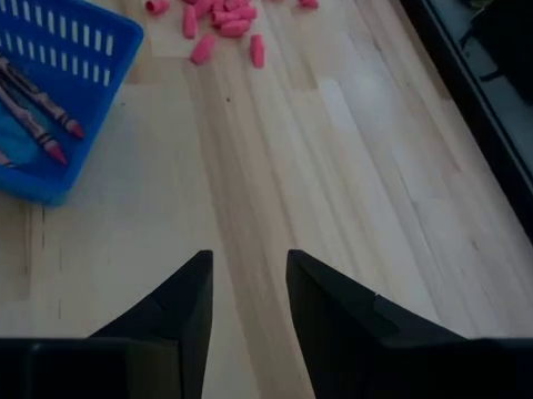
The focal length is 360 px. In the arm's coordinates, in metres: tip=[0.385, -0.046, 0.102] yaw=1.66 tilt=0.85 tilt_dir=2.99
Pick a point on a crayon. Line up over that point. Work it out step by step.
Crayon: at (42, 137)
Spot straight below the gripper: (185, 317)
Offset right in the image ≈ -0.093 m
Offset up in the image ≈ 0.096 m
Image right, in the arm's axes = (cos(yaw), sin(yaw)) = (cos(1.66), sin(1.66)) = (-0.089, 0.996)
Image up, in the arm's axes = (-sin(yaw), cos(yaw)) = (-0.996, -0.089)
Move = offset right × image right + offset up × image up = -0.093 × (-0.089, 0.996) + 0.096 × (-0.996, -0.089) = (-0.087, -0.101) m
Goal = tip + move = (0.385, -0.046) + (-0.087, -0.101) = (0.298, -0.147) m
Distance to move = √((-0.087)² + (-0.101)²) = 0.133 m
Lined up before moving (within 0.02 m)? 0.133 ≥ 0.02, so no
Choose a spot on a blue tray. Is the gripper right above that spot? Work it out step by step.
Blue tray: at (70, 42)
Spot straight below the gripper: (185, 317)
Offset right in the image ≈ -0.086 m
Offset up in the image ≈ 0.151 m
Image right, in the arm's axes = (cos(yaw), sin(yaw)) = (cos(1.66), sin(1.66)) = (-0.089, 0.996)
Image up, in the arm's axes = (-sin(yaw), cos(yaw)) = (-0.996, -0.089)
Move = offset right × image right + offset up × image up = -0.086 × (-0.089, 0.996) + 0.151 × (-0.996, -0.089) = (-0.143, -0.099) m
Goal = tip + move = (0.385, -0.046) + (-0.143, -0.099) = (0.242, -0.145) m
Distance to move = √((-0.143)² + (-0.099)²) = 0.174 m
Lined up (within 0.02 m)? 0.174 ≥ 0.02, so no
